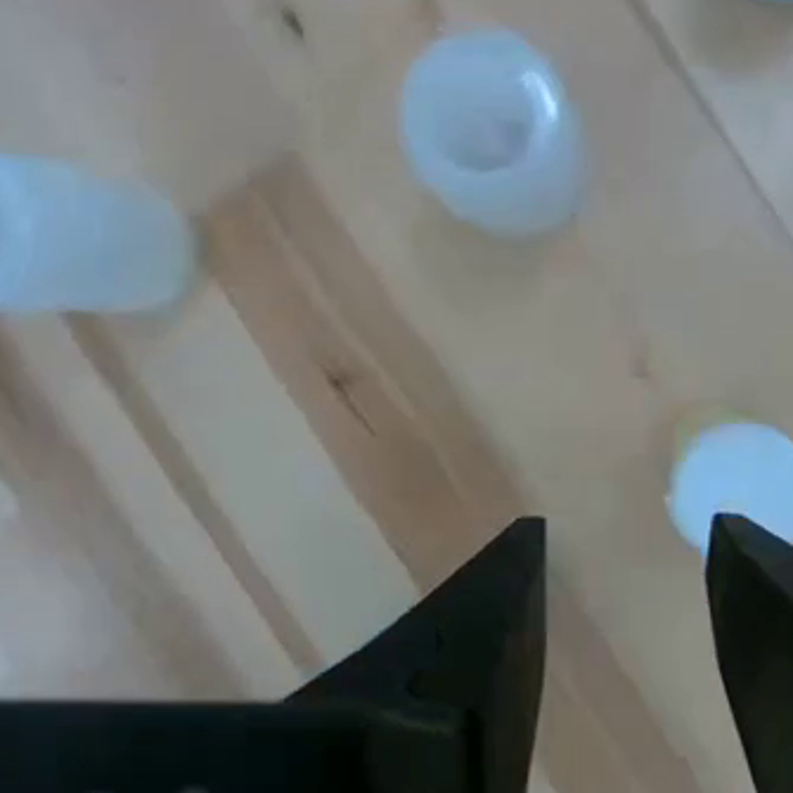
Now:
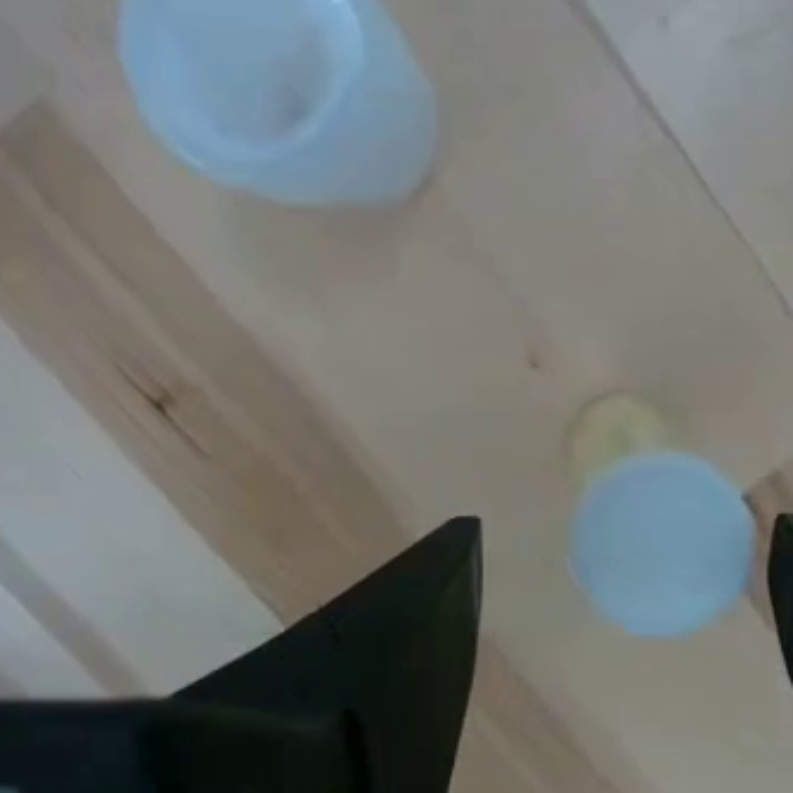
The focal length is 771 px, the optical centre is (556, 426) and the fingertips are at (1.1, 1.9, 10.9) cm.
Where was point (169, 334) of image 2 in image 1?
[354, 329]
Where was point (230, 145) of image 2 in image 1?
[457, 171]
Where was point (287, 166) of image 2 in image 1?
[488, 193]
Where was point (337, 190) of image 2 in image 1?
[514, 217]
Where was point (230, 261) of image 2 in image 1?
[410, 274]
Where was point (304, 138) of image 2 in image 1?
[509, 173]
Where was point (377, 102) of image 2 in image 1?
[558, 153]
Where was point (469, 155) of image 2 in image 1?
[604, 204]
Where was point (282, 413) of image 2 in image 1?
[434, 398]
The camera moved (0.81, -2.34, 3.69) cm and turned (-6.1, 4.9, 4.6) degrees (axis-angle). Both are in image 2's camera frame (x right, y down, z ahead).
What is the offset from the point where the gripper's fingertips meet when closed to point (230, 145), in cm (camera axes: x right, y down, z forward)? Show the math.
Same point in image 1: (457, 171)
Lens distortion: small
With the camera's turn undone = (457, 171) rotated by (6.1, -4.9, -4.6) degrees = (358, 83)
Parallax in x = 358 − 230 = 128 px
Pixels from centre = 358 − 556 = -198 px
Depth = (focal length × move right − pixels from centre × move ahead) ÷ parallax = (771 × 0.81 − (-198) × 3.69) ÷ 128 = (624.51 − (-730.62)) ÷ 128 = 1355.13 ÷ 128 = 10.6 cm
Right of the camera = (x − centre x) × depth ÷ focal length = (230 − 556) × 10.6 ÷ 771 = -4.5 cm
Down from the camera = (y − centre y) × depth ÷ focal length = (145 − 426) × 10.6 ÷ 771 = -3.9 cm
Offset = (right, down, depth) − fingertips = (-4.5, -3.9, 10.6) − (1.1, 1.9, 10.9) = (-5.6, -5.8, -0.3) cm
Between the fingers? no
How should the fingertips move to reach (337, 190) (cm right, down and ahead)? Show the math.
Same point in image 1: (514, 217)
Lens distortion: small
With the camera's turn undone = (514, 217) rotated by (6.1, -4.9, -4.6) degrees = (424, 130)
Parallax in x = 424 − 337 = 87 px
Pixels from centre = 424 − 556 = -132 px
Depth = (focal length × move right − pixels from centre × move ahead) ÷ parallax = (771 × 0.81 − (-132) × 3.69) ÷ 87 = (624.51 − (-487.08)) ÷ 87 = 1111.59 ÷ 87 = 12.8 cm
Right of the camera = (x − centre x) × depth ÷ focal length = (337 − 556) × 12.8 ÷ 771 = -3.6 cm
Down from the camera = (y − centre y) × depth ÷ focal length = (190 − 426) × 12.8 ÷ 771 = -3.9 cm
Offset = (right, down, depth) − fingertips = (-3.6, -3.9, 12.8) − (1.1, 1.9, 10.9) = (-4.7, -5.8, 1.9) cm
Between the fingers? no
